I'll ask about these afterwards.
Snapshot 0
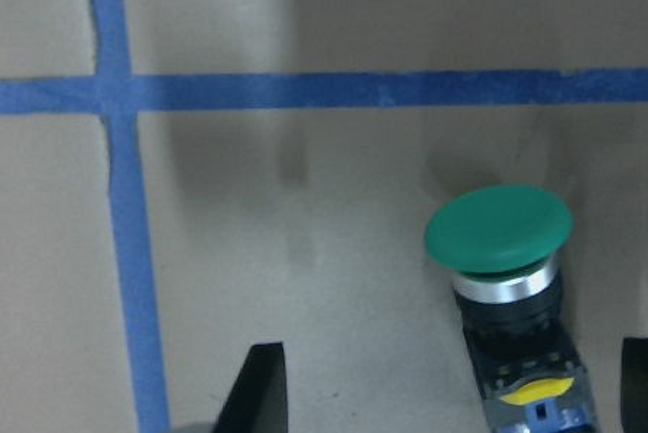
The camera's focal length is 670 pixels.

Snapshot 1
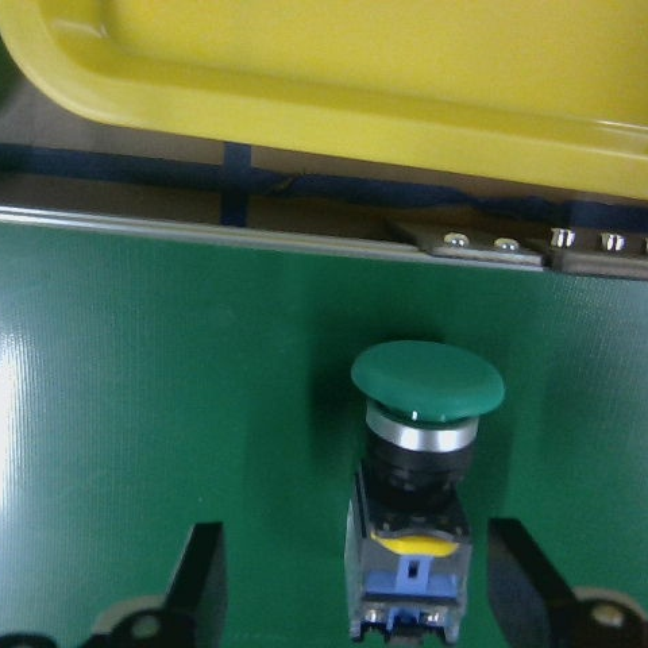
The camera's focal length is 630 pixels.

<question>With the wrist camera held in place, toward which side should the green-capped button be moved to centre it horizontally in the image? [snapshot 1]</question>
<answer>Left.</answer>
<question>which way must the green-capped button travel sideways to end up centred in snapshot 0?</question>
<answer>Left.</answer>
